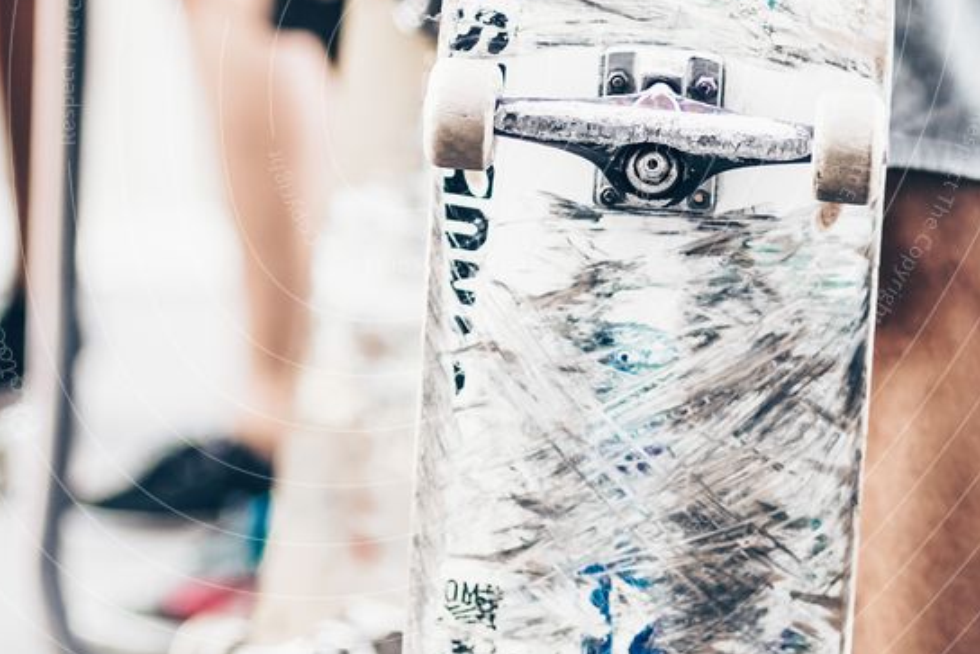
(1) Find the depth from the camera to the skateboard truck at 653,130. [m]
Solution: about 1.26m
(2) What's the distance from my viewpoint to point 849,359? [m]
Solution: about 1.33m
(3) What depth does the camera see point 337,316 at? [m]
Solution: about 1.57m
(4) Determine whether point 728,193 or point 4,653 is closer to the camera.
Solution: point 728,193
